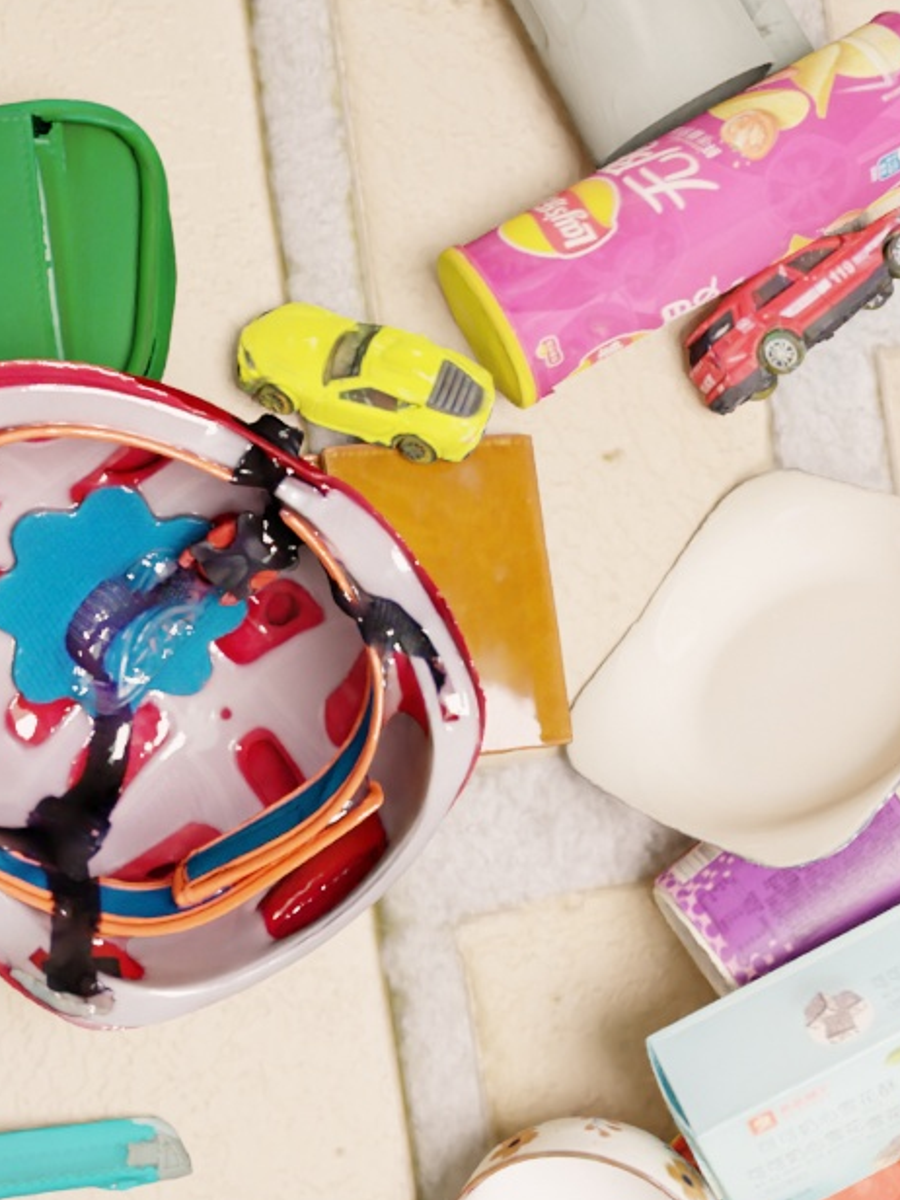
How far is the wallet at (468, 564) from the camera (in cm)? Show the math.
Edges: (486, 436), (529, 749)
Real size ≈ 12.8 cm
Size in the image = sqrt((529 - 486)^2 + (749 - 436)^2) = 316 px
Focal length ≈ 1790 px
Depth = focal length * real size / size in the image = 1790 * 12.8 / 316 = 72.5 cm
